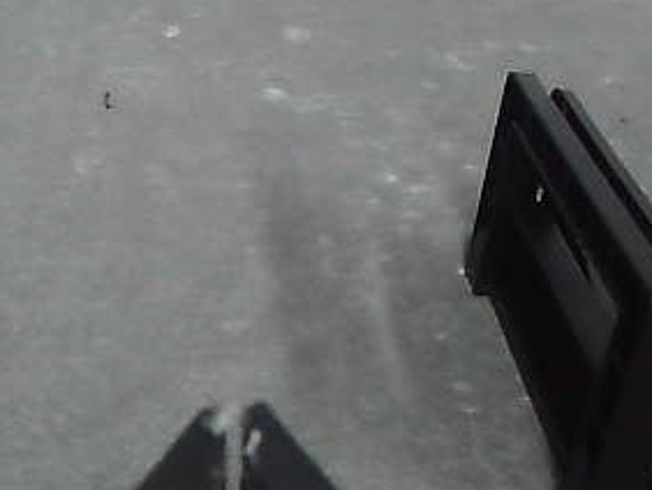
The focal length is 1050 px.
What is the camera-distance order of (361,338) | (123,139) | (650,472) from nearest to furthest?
(650,472) → (361,338) → (123,139)

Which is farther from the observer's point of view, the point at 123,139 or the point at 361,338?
the point at 123,139

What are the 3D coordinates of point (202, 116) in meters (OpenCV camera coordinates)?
(-0.054, -0.056, 0.454)

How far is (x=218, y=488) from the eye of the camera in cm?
10.4

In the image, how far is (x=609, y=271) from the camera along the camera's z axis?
0.257 metres

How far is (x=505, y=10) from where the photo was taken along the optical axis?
59.4 centimetres

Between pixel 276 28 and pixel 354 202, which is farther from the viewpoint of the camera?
pixel 276 28

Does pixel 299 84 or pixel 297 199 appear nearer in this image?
pixel 297 199

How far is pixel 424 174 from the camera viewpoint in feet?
1.410

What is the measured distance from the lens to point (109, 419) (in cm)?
29.6

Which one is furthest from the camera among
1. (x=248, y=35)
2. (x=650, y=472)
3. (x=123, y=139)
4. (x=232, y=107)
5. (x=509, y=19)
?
(x=509, y=19)

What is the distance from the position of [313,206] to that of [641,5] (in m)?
0.307

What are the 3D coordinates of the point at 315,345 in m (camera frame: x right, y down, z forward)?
(-0.003, 0.032, 0.332)

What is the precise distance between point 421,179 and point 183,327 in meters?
0.136

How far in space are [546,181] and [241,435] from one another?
4.37 inches

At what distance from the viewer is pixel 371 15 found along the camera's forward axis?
1.873ft

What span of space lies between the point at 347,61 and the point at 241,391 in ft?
0.816

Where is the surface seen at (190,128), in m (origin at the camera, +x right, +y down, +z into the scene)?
(-0.058, -0.050, 0.445)

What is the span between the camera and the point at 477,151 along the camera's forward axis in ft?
1.474

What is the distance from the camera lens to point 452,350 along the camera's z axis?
0.337 metres

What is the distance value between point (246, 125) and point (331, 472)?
0.201 meters

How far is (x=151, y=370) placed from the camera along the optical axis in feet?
1.034

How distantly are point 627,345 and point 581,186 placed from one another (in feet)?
0.153
